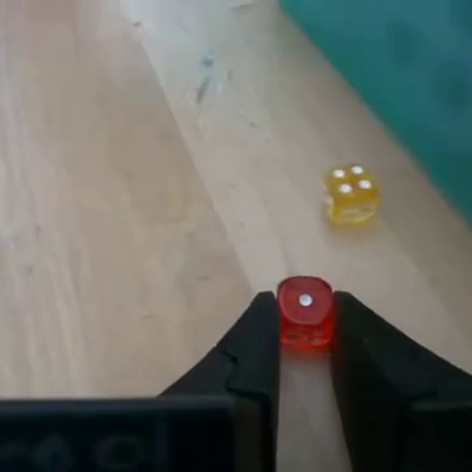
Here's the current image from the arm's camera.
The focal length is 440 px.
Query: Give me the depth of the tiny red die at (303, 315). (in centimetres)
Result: Depth: 10.2 cm.
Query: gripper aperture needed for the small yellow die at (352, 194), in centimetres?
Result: About 1.6 cm.
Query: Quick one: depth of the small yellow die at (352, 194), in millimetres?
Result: Roughly 134 mm from the viewpoint.
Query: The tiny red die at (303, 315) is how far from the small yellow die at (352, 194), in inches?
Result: I'd say 1.9 in.
